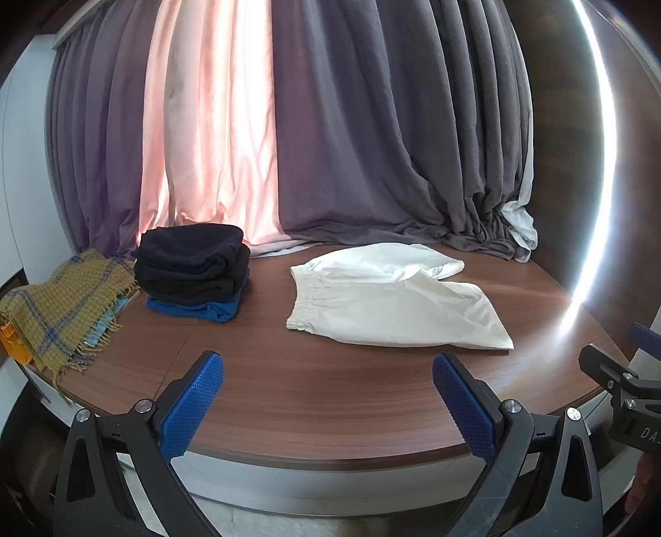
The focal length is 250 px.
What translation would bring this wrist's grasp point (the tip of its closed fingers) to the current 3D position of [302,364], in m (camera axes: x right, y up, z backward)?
(-0.040, -0.096, -0.248)

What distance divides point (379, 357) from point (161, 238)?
51.9cm

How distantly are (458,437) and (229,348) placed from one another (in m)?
0.386

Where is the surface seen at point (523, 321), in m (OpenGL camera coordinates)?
(0.402, -0.085, -0.403)

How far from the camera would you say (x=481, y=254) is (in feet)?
2.206

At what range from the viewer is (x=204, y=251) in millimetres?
485

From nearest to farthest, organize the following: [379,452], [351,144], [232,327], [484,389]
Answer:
1. [484,389]
2. [379,452]
3. [232,327]
4. [351,144]

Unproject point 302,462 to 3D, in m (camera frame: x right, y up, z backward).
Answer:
(-0.031, -0.217, -0.245)

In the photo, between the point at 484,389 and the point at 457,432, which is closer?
the point at 484,389

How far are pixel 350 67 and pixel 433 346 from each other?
2.356 ft

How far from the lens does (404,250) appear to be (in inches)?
26.88

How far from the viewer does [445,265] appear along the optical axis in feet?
1.869

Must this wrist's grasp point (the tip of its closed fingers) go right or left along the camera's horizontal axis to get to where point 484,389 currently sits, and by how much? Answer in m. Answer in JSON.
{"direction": "right", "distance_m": 0.056}

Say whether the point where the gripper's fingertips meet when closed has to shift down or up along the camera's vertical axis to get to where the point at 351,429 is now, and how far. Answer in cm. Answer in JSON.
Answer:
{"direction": "down", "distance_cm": 15.1}

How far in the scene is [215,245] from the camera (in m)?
0.501

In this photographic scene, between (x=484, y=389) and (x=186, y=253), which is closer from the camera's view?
(x=484, y=389)

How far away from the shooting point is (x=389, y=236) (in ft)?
2.454

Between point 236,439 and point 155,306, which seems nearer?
point 236,439

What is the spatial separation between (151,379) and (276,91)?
2.461 ft

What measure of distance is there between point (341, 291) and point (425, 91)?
57.0 centimetres

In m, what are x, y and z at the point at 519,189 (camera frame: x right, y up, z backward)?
(0.582, 0.277, -0.570)

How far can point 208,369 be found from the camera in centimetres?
8.9

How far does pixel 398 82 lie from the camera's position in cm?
51.6

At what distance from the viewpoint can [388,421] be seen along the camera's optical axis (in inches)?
11.10

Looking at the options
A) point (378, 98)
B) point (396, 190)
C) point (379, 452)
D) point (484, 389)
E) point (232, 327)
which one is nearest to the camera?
point (484, 389)

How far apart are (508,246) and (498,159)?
270 mm

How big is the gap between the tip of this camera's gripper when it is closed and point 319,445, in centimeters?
20.9
